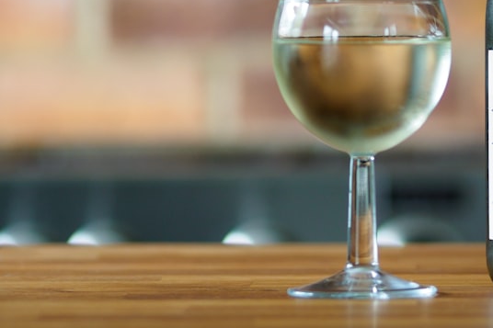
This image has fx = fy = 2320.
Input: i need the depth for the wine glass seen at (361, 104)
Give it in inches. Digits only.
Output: 45.4
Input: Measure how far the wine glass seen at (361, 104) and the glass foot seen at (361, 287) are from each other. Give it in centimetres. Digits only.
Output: 9.1
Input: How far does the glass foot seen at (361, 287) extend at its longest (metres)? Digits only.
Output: 0.075
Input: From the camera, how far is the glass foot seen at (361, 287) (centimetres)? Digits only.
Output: 115.6
